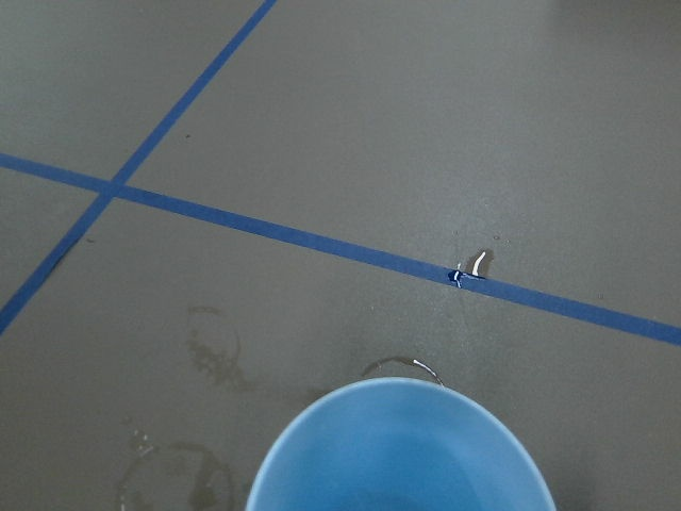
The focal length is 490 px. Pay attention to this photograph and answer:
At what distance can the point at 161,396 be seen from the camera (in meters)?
0.222

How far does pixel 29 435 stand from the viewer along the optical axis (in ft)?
0.700

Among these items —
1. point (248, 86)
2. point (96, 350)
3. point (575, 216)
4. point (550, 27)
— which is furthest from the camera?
point (550, 27)

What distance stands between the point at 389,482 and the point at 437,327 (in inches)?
3.39

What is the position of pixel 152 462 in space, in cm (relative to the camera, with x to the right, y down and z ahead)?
(-7.9, 8.8, 20.6)

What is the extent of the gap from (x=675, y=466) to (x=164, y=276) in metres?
0.249

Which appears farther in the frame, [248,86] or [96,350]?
[248,86]

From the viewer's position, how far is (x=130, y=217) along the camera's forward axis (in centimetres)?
28.4

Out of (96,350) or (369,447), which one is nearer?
(369,447)

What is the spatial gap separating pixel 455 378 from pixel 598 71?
0.264 metres

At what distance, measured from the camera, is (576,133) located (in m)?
0.315

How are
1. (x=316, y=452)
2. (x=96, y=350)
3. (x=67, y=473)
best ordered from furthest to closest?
(x=96, y=350) → (x=67, y=473) → (x=316, y=452)

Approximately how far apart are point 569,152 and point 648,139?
0.054 meters

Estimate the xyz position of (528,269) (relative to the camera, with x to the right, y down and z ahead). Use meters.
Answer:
(0.098, 0.008, 0.256)

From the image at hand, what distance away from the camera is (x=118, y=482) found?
7.93 inches

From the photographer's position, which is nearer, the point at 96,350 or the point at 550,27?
the point at 96,350

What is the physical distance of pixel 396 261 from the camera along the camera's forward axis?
26.2 centimetres

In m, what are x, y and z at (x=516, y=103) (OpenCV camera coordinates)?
(0.120, -0.102, 0.334)

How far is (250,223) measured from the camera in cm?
27.9

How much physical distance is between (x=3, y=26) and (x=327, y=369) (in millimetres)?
418

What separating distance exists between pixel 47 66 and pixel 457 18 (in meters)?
0.324

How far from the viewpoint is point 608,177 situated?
0.293m

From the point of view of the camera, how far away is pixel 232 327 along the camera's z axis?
0.241m
